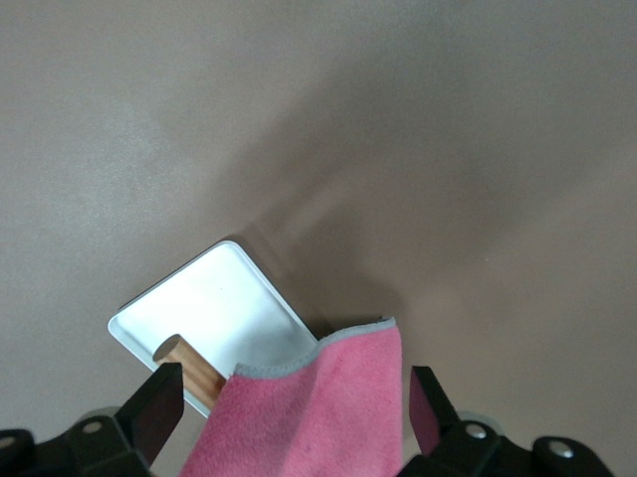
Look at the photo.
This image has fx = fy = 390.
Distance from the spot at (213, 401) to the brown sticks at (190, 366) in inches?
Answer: 0.9 inches.
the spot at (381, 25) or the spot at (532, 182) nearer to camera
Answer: The spot at (381, 25).
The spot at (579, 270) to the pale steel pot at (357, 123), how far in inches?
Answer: No pale steel pot in this image.
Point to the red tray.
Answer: Not in view.
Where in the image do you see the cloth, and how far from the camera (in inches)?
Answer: (318, 407), 8.3 inches
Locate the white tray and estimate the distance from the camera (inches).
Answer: (214, 309), 10.6 inches
